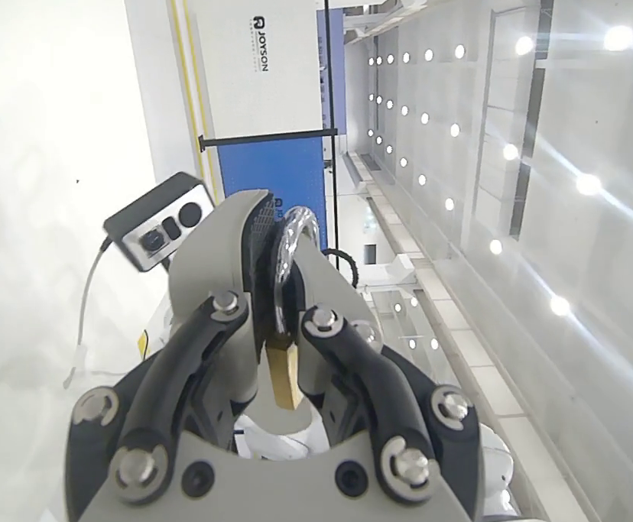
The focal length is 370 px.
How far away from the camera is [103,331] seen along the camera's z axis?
44.5 centimetres

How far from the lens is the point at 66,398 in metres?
0.371

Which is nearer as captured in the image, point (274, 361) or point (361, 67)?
point (274, 361)

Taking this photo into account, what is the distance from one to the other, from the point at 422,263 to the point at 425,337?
1411 mm

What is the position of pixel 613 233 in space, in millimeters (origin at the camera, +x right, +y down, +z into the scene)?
(2902, -266, 3675)

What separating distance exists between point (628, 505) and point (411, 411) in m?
5.540

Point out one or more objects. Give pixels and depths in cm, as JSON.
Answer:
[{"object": "bright steel shackle", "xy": [294, 239], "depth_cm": 12.0}]

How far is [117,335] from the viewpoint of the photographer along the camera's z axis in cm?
48.4

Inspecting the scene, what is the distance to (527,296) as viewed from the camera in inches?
193.34

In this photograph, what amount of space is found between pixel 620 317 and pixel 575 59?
2.628 m

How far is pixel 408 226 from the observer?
7132mm

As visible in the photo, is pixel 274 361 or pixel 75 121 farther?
pixel 75 121

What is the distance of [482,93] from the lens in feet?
16.278

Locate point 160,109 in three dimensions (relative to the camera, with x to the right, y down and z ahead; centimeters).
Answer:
(-106.2, -103.2, 232.8)

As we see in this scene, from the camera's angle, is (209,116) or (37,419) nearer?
(37,419)

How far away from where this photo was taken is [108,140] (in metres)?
0.452

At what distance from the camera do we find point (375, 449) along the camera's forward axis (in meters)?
0.068

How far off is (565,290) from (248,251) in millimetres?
5119
